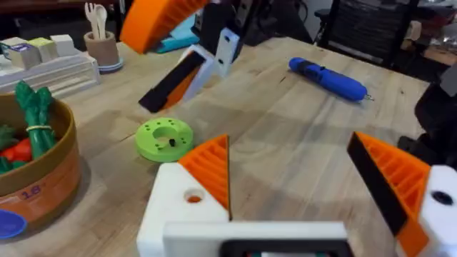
Q1. Please estimate the real-world length of the blue screwdriver, taking its longest visible dimension.
A1. Approx. 0.214 meters

Q2. Can the hand, opened 0.02 meters, get around the blue screwdriver?
A2. No

